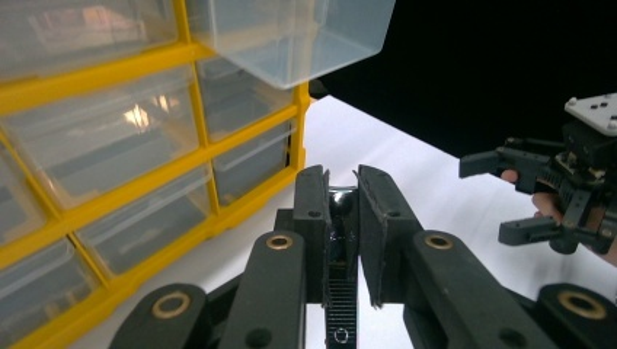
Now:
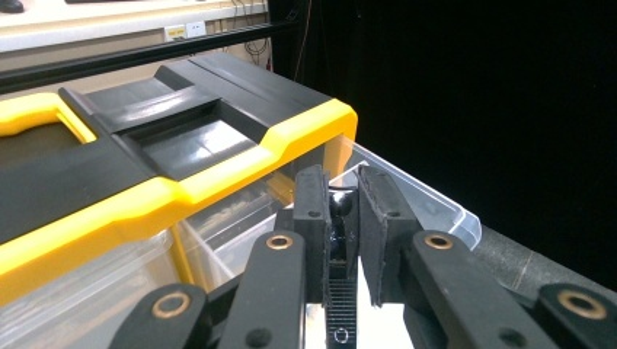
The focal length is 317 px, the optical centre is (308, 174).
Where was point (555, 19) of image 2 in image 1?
out of view
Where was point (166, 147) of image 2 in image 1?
out of view
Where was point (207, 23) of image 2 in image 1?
out of view
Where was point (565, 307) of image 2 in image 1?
on the gripper
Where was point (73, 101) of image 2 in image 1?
out of view
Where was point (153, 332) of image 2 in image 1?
on the gripper
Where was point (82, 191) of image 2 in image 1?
out of view
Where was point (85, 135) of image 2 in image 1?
out of view
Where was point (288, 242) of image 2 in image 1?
on the gripper
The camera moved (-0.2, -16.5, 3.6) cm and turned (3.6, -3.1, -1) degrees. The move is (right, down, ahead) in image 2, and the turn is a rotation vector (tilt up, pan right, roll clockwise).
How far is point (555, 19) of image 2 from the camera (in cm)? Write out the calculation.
Same point in image 1: out of view, so can't triangulate
Estimated depth: about 81.1 cm
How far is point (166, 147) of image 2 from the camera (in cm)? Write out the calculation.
Same point in image 1: out of view, so can't triangulate
Estimated depth: about 17.8 cm
